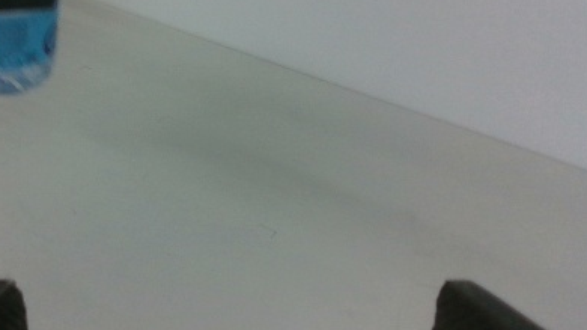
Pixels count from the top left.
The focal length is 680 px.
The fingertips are 10.2 inches off the table.
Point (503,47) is 3.2 inches above the table.
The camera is 14.0 inches above the table.
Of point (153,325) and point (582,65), point (153,325) is lower.
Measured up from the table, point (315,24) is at 2.0 inches.
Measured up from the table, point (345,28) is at 2.2 inches.
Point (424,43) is 2.5 inches above the table.
